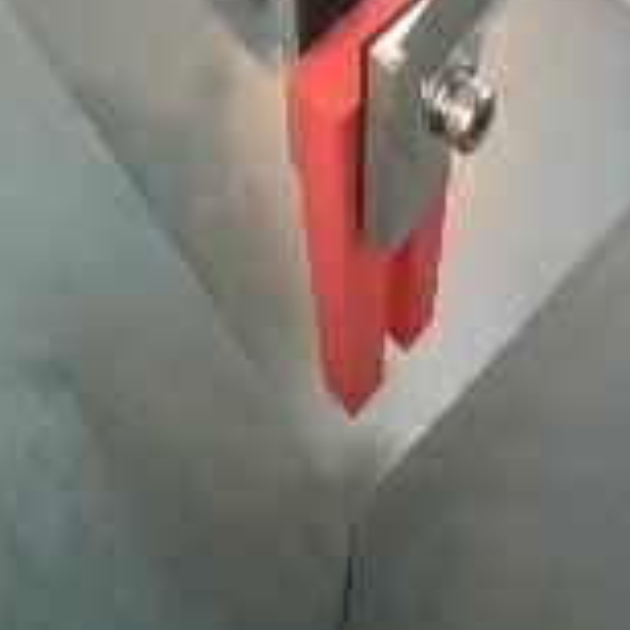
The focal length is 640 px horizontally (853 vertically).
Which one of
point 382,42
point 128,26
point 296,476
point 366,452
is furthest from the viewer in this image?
point 128,26

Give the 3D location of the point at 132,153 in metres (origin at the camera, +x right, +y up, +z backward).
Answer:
(-0.092, 0.062, -0.324)

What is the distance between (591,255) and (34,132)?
0.251 meters

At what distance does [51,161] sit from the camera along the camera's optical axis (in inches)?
10.58

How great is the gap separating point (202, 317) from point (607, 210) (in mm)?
198

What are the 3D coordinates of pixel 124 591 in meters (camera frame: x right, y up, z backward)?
(-0.047, -0.051, -0.160)

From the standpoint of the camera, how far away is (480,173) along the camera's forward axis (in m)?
0.316

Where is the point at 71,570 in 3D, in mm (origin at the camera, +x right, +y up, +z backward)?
(-58, -46, -155)

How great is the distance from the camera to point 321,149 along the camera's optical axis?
0.134m

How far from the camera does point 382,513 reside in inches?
9.08

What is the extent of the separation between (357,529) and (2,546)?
0.122m

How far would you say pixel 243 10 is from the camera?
36.8cm

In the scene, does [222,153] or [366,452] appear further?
[222,153]

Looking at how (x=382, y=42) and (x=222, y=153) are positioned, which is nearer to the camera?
(x=382, y=42)

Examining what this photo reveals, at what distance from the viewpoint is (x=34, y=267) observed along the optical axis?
21.8cm

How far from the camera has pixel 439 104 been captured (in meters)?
0.111

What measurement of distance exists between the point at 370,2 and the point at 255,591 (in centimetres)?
12.5

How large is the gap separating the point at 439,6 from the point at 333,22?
0.114ft

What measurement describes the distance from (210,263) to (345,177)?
168 mm

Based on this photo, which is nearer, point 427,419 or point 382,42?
point 382,42

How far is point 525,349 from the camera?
10.19 inches

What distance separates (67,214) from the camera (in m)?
0.252

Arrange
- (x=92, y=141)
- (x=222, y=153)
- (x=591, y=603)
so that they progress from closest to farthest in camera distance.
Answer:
(x=591, y=603) → (x=92, y=141) → (x=222, y=153)
